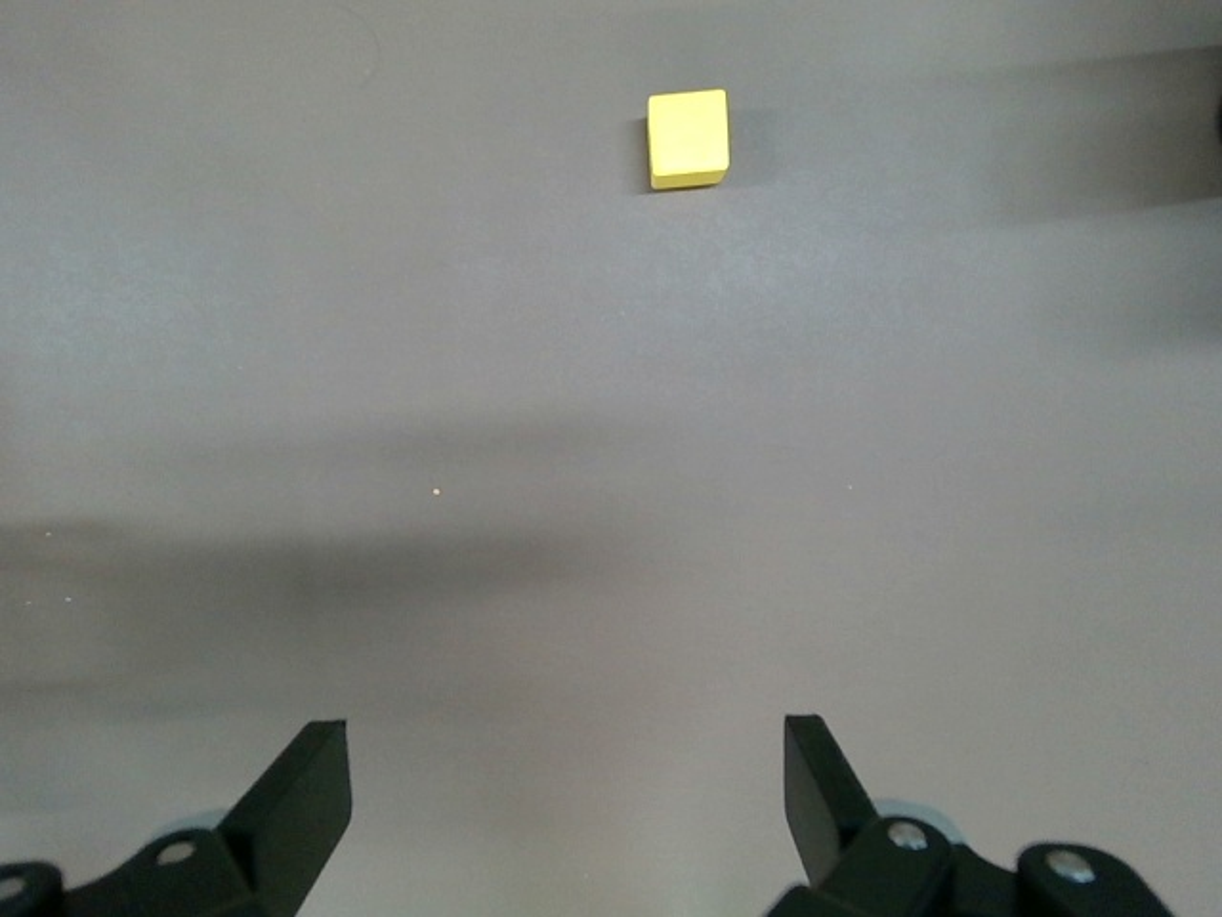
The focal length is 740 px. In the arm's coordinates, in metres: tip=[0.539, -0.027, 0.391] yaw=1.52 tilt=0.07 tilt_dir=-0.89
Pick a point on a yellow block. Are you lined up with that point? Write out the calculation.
Yellow block: at (690, 123)
Where the gripper would land: (623, 456)
Offset right in the image ~ 0.046 m
Offset up in the image ~ 0.222 m
Image right, in the arm's axes = (cos(yaw), sin(yaw)) = (cos(1.52), sin(1.52)) = (0.051, 0.999)
Image up, in the arm's axes = (-sin(yaw), cos(yaw)) = (-0.999, 0.051)
Move = offset right * image right + offset up * image up = 0.046 * (0.051, 0.999) + 0.222 * (-0.999, 0.051) = (-0.219, 0.057) m
Target = tip + move = (0.539, -0.027) + (-0.219, 0.057) = (0.320, 0.030) m
Length of the move = sqrt((-0.219)**2 + 0.057**2) = 0.226 m
Lined up (within 0.02 m)? 0.226 >= 0.02, so no
